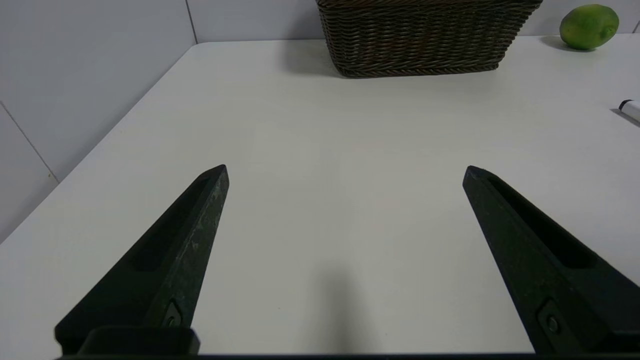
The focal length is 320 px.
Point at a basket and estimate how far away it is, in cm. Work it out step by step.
Location: (394, 38)
Opposite edges: (326, 38), (513, 38)
Span in the image = 513 - 326 = 187 px
Real span ≈ 25.0 cm
Distance = focal length × real span / span in the image = 320 × 25.0 / 187 = 42.8 cm
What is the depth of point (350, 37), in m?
0.408
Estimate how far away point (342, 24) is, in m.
0.397
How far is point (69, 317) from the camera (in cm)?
6.2
